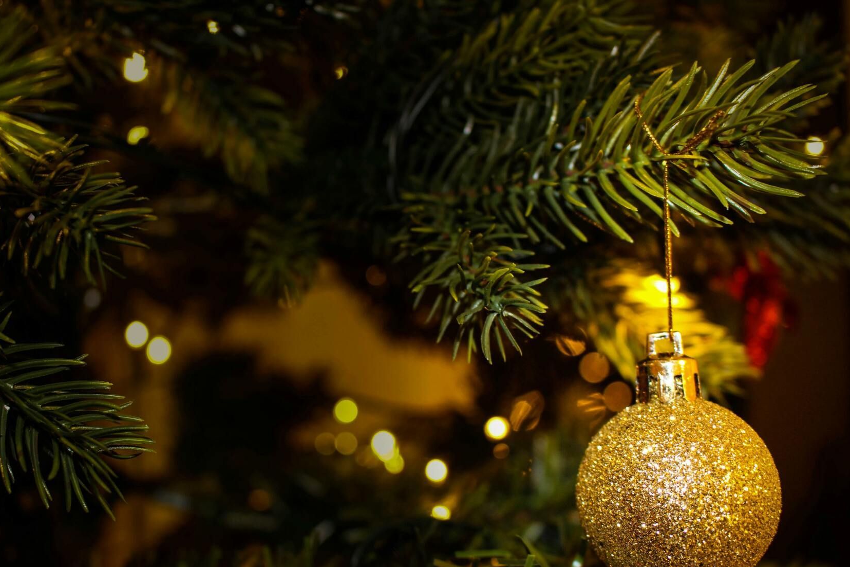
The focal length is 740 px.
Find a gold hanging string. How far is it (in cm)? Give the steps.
Pixel: (666, 193)
Edges: (641, 94), (670, 339)
Size in pixels = sqrt((670 - 641)^2 + (339 - 94)^2) = 247 px
Real size: about 6.6 cm
Depth = focal length * real size / size in pixels = 740 * 6.6 / 247 = 19.8 cm
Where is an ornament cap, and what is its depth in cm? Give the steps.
Pixel: (666, 372)
Edges: (663, 331), (669, 402)
Size in pixels = sqrt((669 - 663)^2 + (402 - 331)^2) = 71 px
Real size: about 2.1 cm
Depth = focal length * real size / size in pixels = 740 * 2.1 / 71 = 21.9 cm
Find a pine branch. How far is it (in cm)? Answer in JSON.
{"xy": [65, 215], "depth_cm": 20.2}
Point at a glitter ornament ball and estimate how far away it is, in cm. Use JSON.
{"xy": [677, 486], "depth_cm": 20.4}
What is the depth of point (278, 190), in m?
0.335
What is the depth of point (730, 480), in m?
0.205
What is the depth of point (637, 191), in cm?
20.6
